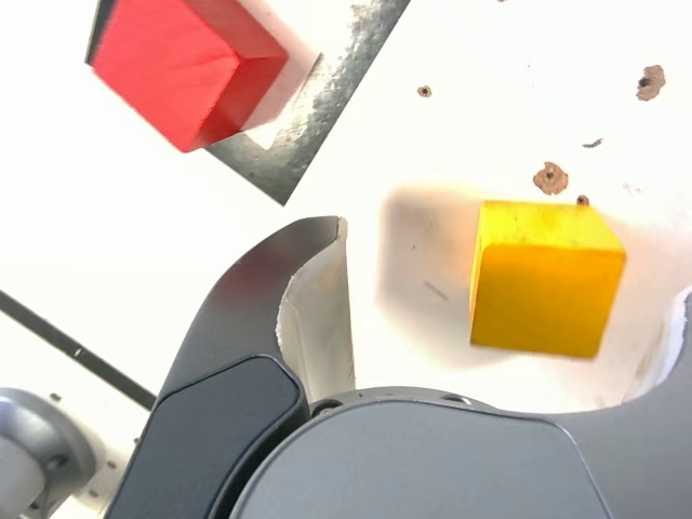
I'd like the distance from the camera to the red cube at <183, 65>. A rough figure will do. 13 cm
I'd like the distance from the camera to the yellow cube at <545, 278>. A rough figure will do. 13 cm
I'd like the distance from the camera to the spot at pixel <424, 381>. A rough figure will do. 21 cm
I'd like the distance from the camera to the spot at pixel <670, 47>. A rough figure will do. 13 cm
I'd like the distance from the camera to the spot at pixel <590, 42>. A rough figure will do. 13 cm
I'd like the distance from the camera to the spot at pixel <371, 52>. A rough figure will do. 15 cm
